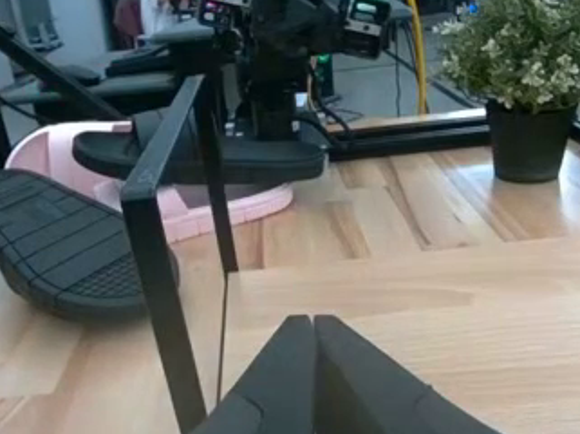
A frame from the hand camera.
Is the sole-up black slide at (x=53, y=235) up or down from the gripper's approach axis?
Go down.
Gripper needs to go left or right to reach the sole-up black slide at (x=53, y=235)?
left
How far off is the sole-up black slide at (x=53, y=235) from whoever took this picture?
It's 18.5 inches away.
